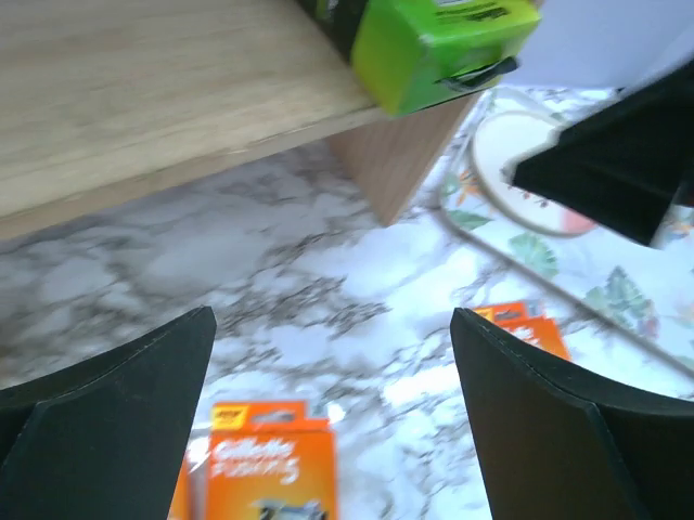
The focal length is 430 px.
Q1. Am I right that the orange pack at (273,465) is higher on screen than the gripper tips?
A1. no

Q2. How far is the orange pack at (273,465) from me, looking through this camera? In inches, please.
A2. 12.9

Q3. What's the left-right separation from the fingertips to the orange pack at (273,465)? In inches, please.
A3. left by 2.1

